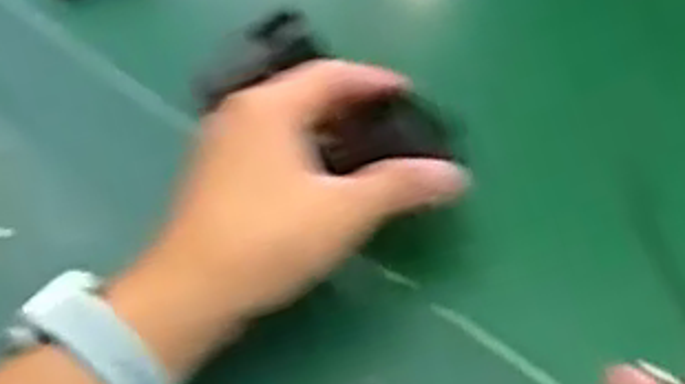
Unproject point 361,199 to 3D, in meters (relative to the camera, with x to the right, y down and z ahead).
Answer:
(0.008, 0.003, 0.526)

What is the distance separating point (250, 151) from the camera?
0.522 metres

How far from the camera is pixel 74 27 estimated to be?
72.6 centimetres

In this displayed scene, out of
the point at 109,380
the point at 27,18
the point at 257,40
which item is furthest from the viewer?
the point at 27,18

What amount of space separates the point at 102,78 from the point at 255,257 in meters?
0.229

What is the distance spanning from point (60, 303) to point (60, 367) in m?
0.024

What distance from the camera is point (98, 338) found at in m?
0.476

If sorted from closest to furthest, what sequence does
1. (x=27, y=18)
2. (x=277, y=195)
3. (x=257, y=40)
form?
(x=277, y=195)
(x=257, y=40)
(x=27, y=18)

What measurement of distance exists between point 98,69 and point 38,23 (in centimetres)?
5.4

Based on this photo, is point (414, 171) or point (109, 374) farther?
point (414, 171)

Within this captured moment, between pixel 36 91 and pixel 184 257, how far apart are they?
0.244m

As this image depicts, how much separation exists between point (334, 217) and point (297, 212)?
16 mm

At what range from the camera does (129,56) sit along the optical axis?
0.707m

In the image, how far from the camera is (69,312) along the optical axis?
0.477 m

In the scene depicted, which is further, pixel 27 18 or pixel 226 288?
pixel 27 18

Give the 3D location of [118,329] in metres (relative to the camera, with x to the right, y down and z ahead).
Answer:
(-0.083, 0.051, 0.479)

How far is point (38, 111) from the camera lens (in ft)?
2.275

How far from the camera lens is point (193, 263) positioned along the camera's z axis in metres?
0.501

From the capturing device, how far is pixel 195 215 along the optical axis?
0.505 meters

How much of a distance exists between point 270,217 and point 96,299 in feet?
0.256

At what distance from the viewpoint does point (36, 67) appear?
71.0 centimetres

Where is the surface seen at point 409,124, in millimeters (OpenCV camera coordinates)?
(29, -29, 554)

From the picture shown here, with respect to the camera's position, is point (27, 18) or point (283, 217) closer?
point (283, 217)
